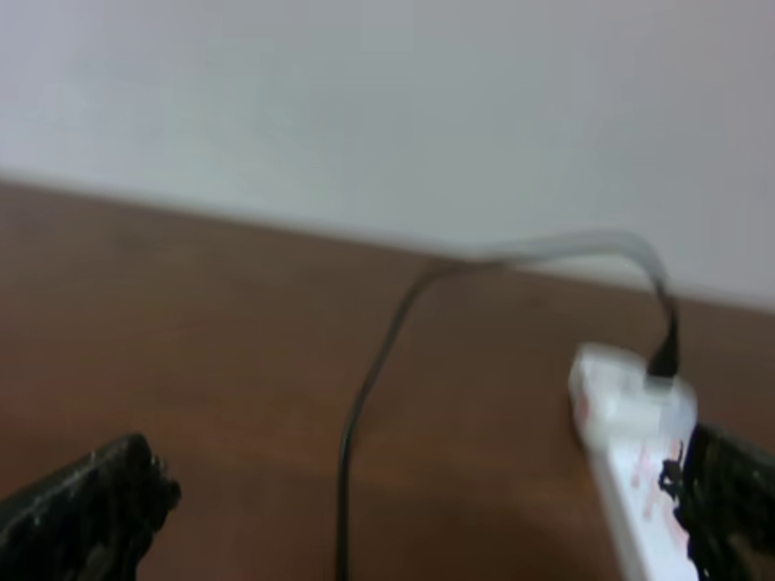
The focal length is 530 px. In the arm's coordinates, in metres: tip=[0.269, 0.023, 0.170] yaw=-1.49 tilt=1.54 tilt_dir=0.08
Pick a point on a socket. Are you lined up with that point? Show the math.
Socket: at (632, 457)
Going straight down, the gripper lands: below the image
Error right in the image: about 0.153 m
Error up in the image: about 0.173 m
Image right, in the arm's axes = (cos(yaw), sin(yaw)) = (cos(-1.49), sin(-1.49)) = (0.081, -0.997)
Image up, in the arm's axes = (-sin(yaw), cos(yaw)) = (0.997, 0.081)
Move = error right * image right + error up * image up = 0.153 * (0.081, -0.997) + 0.173 * (0.997, 0.081) = (0.185, -0.139) m
Goal = tip + move = (0.269, 0.023) + (0.185, -0.139) = (0.454, -0.116) m
Length of the move = sqrt(0.185^2 + (-0.139)^2) = 0.231 m
Lined up (within 0.02 m)? 0.231 >= 0.02, so no
